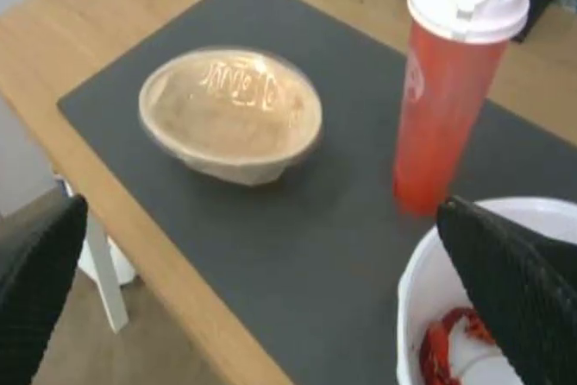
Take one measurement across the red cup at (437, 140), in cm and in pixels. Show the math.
Real size: about 16.2 cm
Edge pixels: (422, 213), (458, 41)
Size in pixels = sqrt((458 - 422)^2 + (213 - 41)^2) = 176 px
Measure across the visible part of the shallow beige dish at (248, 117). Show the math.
Real size: about 21.5 cm
Edge pixels: (140, 90), (318, 135)
Size in pixels = sqrt((318 - 140)^2 + (135 - 90)^2) = 184 px
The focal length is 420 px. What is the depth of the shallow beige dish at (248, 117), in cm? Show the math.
Distance = focal length * real size / size in pixels = 420 * 21.5 / 184 = 49.1 cm
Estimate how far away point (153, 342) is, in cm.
130.3
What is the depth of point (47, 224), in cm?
10.0
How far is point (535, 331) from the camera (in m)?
0.085
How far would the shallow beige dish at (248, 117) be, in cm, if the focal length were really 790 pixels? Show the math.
Distance = focal length * real size / size in pixels = 790 * 21.5 / 184 = 92.3 cm
